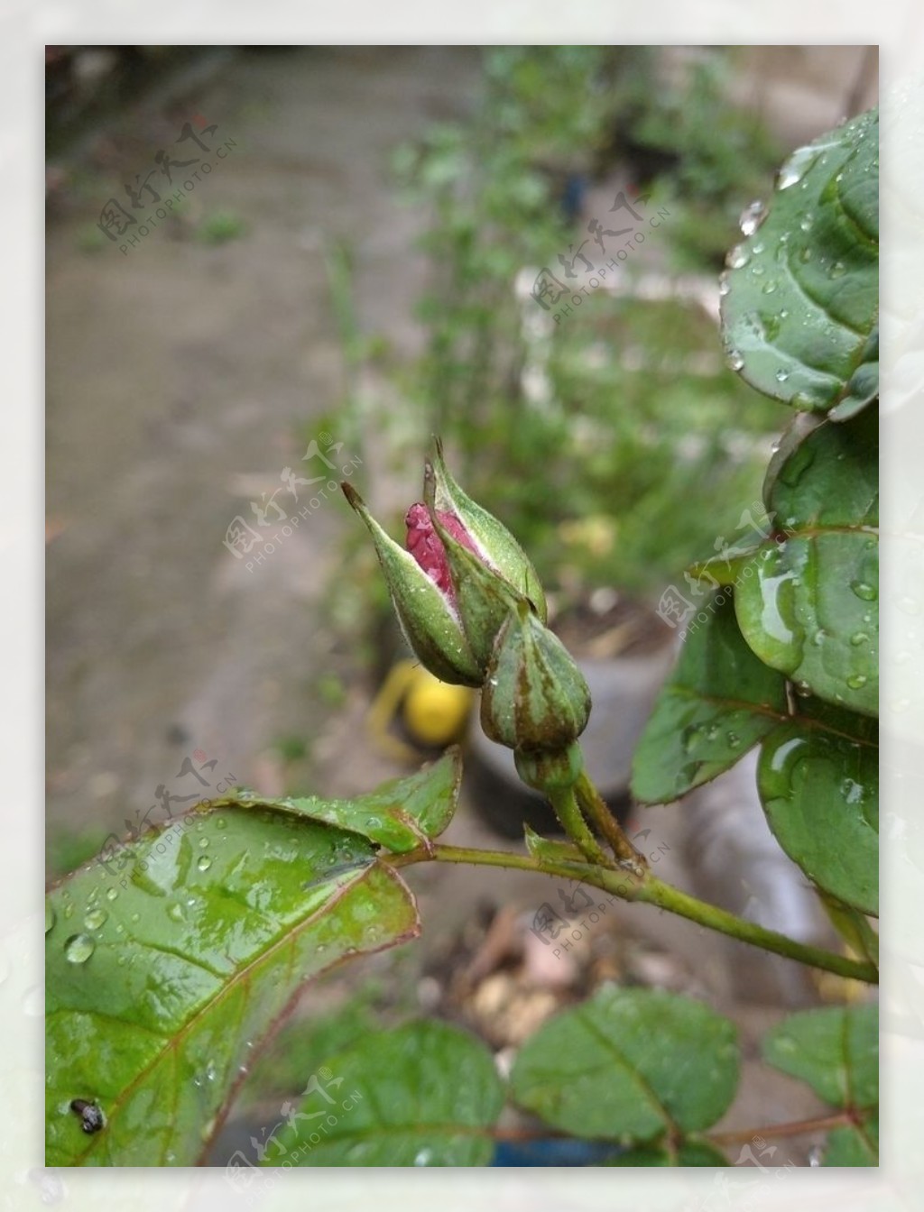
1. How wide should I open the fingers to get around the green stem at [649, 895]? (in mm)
About 3mm.
